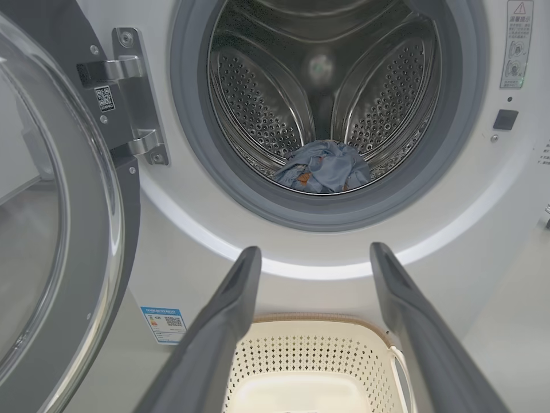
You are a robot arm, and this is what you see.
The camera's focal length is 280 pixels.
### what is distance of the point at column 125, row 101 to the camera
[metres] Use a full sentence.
From where the picture was taken, the point at column 125, row 101 is about 0.279 metres away.

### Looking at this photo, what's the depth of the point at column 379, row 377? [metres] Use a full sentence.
The point at column 379, row 377 has a depth from the camera of 0.394 metres.

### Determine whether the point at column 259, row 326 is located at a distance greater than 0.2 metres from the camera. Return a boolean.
True

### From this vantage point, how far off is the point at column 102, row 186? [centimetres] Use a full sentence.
The range from the camera to the point at column 102, row 186 is 17.5 centimetres.

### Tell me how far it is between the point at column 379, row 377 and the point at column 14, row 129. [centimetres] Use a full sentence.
The real-world distance between the point at column 379, row 377 and the point at column 14, row 129 is approximately 47.8 centimetres.

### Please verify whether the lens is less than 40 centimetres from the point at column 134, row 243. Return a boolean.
True

